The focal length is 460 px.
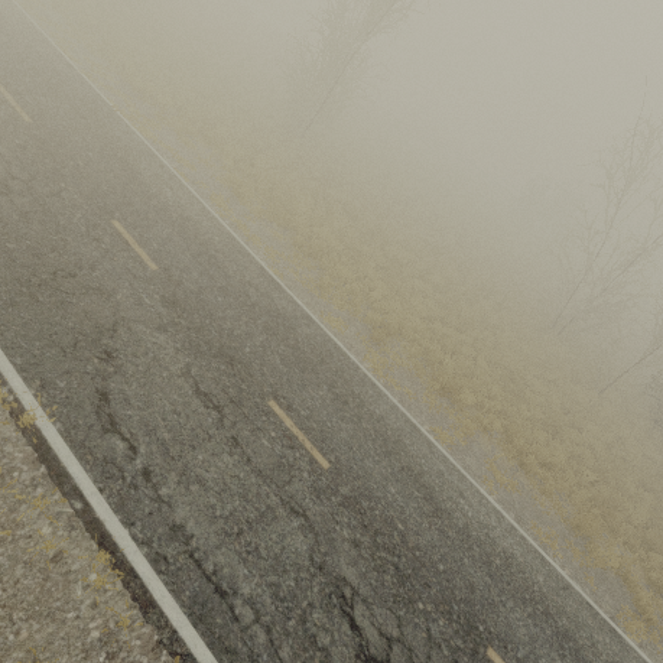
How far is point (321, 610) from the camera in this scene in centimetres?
737

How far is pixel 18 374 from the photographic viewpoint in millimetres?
7499

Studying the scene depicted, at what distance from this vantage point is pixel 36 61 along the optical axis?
49.0 feet

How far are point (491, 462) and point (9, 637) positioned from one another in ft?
35.8

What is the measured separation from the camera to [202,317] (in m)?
10.5

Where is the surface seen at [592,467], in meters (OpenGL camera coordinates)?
(8.96, -4.56, -15.74)

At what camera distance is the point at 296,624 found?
278 inches

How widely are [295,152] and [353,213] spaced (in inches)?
207

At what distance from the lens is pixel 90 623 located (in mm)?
6048

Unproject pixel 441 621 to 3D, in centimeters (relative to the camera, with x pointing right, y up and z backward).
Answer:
(191, -491, -829)

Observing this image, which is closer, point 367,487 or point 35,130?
point 367,487

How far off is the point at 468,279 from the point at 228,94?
15918 mm

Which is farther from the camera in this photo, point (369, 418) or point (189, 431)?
point (369, 418)

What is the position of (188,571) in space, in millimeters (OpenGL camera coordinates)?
(-1939, -3257, -6833)

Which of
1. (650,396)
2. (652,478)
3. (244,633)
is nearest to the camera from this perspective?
(244,633)

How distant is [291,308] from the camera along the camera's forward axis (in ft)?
42.0

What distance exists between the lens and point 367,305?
15.9 metres

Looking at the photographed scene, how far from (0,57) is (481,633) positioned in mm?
19268

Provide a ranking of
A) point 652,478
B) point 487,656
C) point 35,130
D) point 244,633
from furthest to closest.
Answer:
point 652,478 > point 35,130 > point 487,656 > point 244,633

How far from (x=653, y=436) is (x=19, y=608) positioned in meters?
25.3

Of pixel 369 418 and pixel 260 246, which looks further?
pixel 260 246
